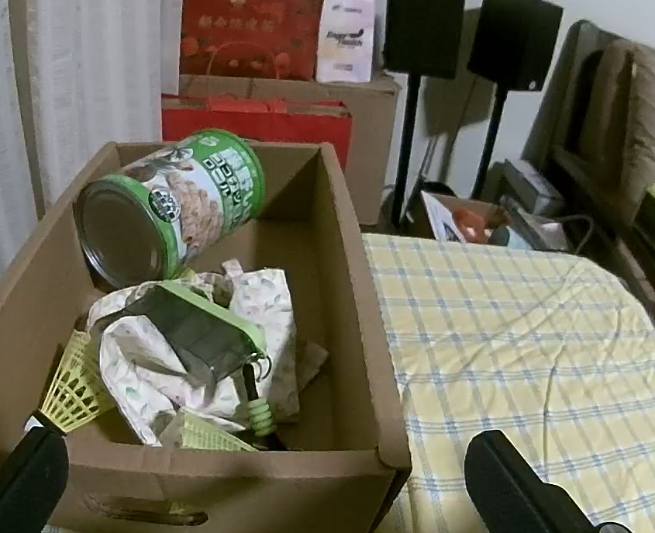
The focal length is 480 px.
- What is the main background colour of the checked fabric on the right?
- The checked fabric is mainly pale yellow.
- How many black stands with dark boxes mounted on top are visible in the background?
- There are two such stands in the background.
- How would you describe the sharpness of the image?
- Somewhat soft and grainy
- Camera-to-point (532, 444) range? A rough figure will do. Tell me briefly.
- The depth is 312 millimeters.
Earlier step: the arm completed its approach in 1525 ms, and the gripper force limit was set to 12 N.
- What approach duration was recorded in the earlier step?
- 1525 ms
